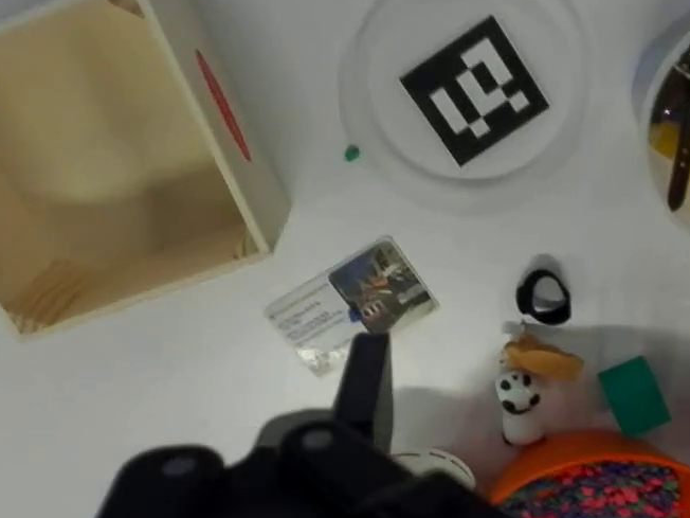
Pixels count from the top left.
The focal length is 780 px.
How wide is the green block, so I know how far to open the claw?
Answer: approx. 3.1 cm
how far apart the tan toy at (541, 357) and the card at (358, 302)
Answer: approx. 10.8 cm
distance the lid at (368, 70) and the green block at (635, 396)
Answer: approx. 23.0 cm
